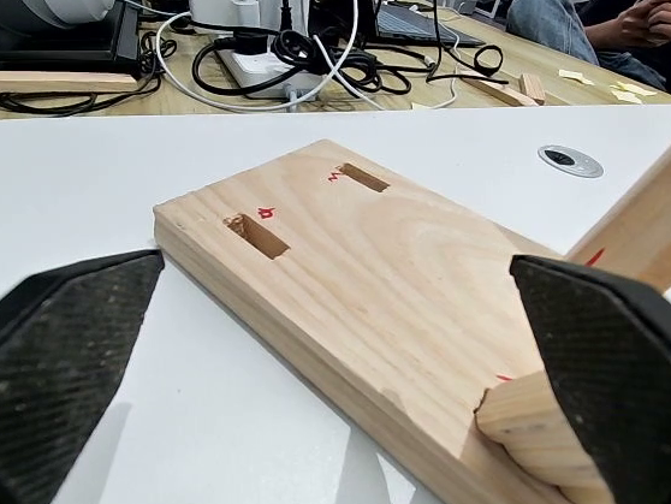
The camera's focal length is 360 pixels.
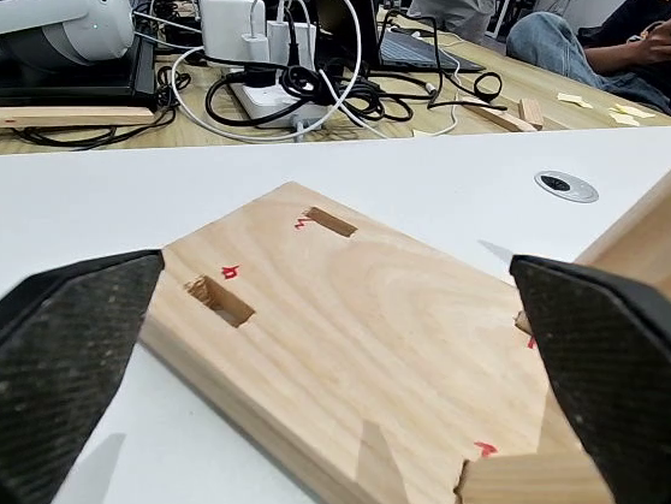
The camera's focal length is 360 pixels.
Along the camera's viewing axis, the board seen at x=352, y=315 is 16.9 centimeters out.
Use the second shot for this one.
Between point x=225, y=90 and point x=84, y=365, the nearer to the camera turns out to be point x=84, y=365.
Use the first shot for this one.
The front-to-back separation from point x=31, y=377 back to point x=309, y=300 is 9.9 centimeters.
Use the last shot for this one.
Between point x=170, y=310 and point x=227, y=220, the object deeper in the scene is point x=227, y=220.
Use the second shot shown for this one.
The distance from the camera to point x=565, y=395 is 7.4 centimeters.
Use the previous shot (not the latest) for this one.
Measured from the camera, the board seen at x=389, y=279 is 17.1 centimeters away.
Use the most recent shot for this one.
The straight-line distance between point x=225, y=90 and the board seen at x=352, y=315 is 39.8 centimeters.
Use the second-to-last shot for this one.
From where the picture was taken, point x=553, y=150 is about 39.2 centimeters away.
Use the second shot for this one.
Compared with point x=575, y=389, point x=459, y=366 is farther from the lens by 8.4 centimeters.
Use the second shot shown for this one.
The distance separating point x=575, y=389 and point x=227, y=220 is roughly 18.2 centimeters.
